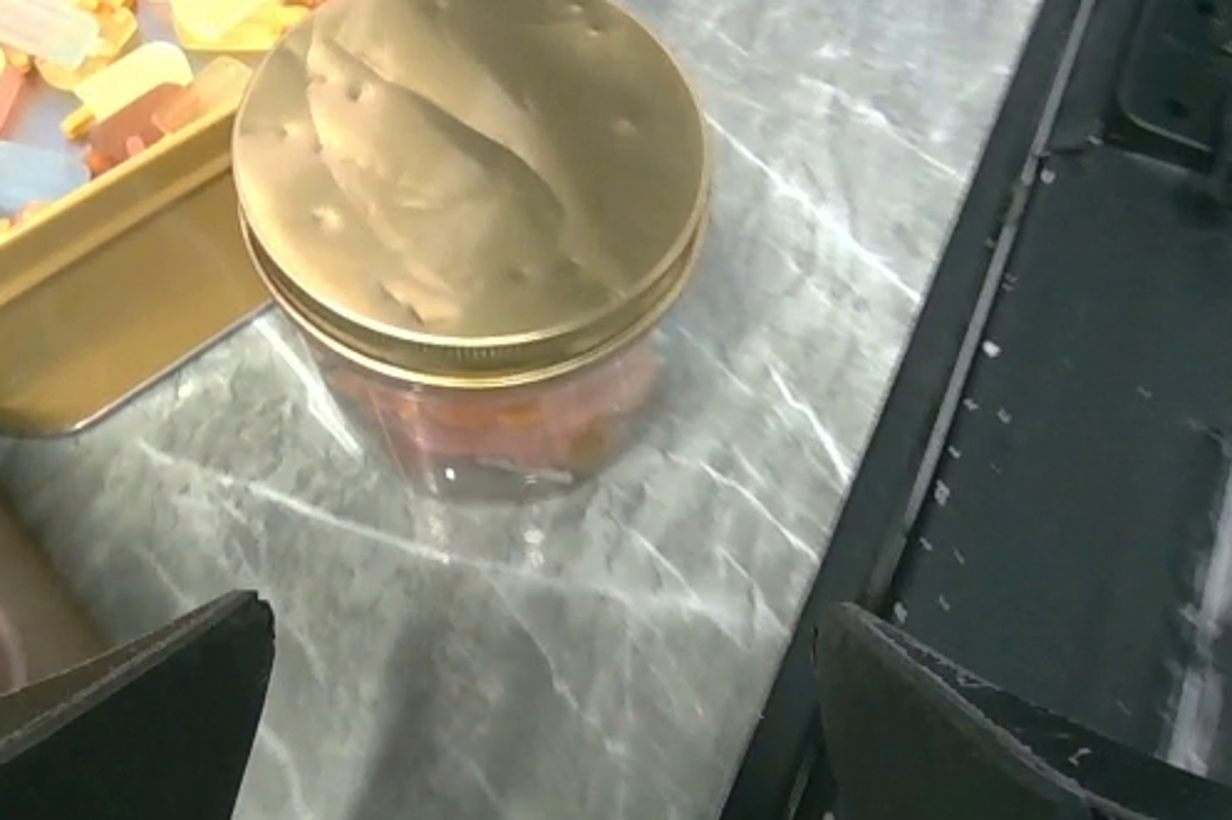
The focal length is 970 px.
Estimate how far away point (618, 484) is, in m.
0.22
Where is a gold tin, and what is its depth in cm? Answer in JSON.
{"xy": [63, 315], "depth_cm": 19.4}
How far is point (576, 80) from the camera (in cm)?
17.0
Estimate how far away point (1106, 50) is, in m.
0.27
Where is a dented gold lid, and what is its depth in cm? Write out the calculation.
Pixel: (469, 154)
Edges: (234, 174), (707, 174)
Size in pixels = 707 - 234 = 473 px
Real size ≈ 8.0 cm
Distance from the camera = focal length · real size / size in pixels = 970 · 8.0 / 473 = 16.4 cm
